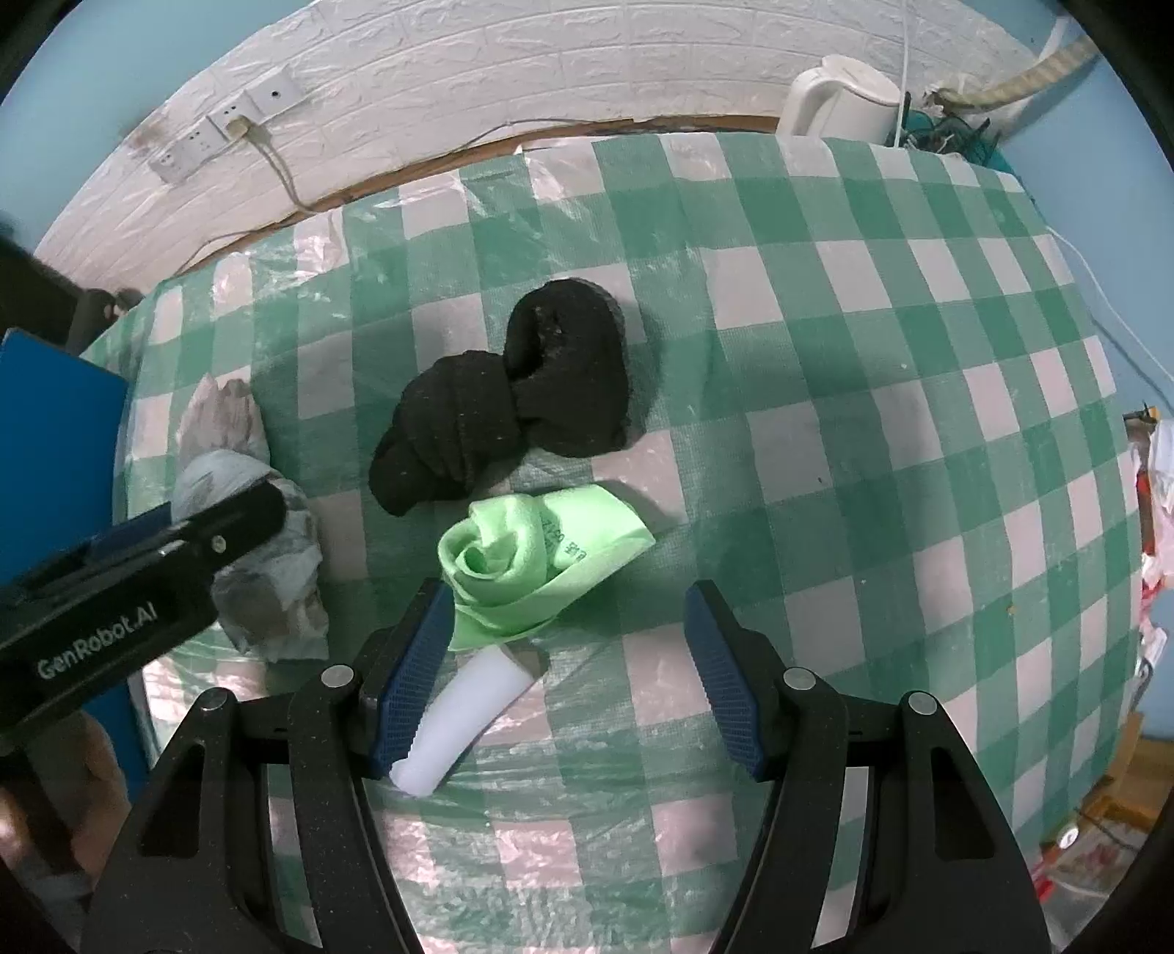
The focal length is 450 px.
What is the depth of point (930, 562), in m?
0.14
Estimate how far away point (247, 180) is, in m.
0.54
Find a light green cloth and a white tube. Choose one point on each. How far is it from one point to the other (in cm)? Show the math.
Light green cloth: at (523, 555), depth: about 13.1 cm
White tube: at (491, 680), depth: about 14.1 cm
Offset in the image plane: about 4.8 cm
Depth offset = 14.1 - 13.1 = 1.0 cm
Straight-line distance = sqrt(offset in the image plane^2 + depth offset^2) = sqrt(4.8^2 + 1.0^2) = 4.9 cm
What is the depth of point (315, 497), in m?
0.17
